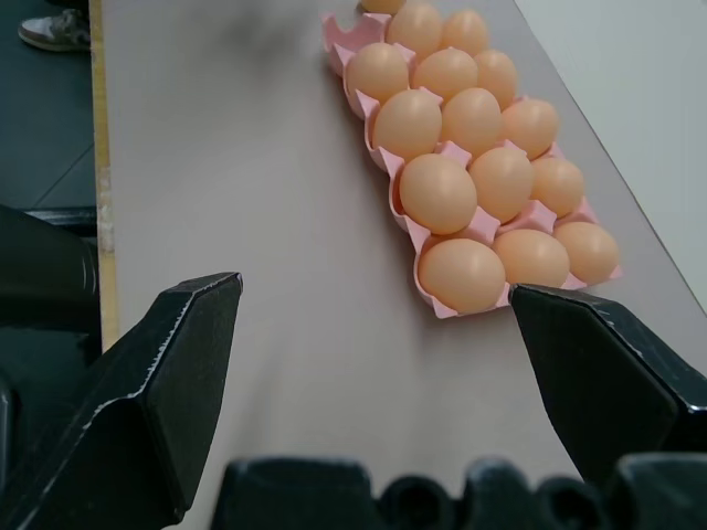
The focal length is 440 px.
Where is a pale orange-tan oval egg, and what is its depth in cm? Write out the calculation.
Position in the image: (592, 248)
Edge pixels: (577, 222), (604, 280)
Size in the image = sqrt((604 - 577)^2 + (280 - 222)^2) = 64 px
Actual size ≈ 3.8 cm
Depth = focal length * actual size / size in the image = 440 * 3.8 / 64 = 26.1 cm
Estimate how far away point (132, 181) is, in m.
0.25
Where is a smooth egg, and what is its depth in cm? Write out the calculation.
Position in the image: (438, 193)
Edge pixels: (404, 170), (472, 215)
Size in the image = sqrt((472 - 404)^2 + (215 - 170)^2) = 82 px
Actual size ≈ 4.6 cm
Depth = focal length * actual size / size in the image = 440 * 4.6 / 82 = 24.7 cm
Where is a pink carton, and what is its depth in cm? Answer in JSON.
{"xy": [343, 44], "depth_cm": 30.9}
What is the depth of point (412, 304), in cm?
25.9
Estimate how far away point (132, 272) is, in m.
0.23
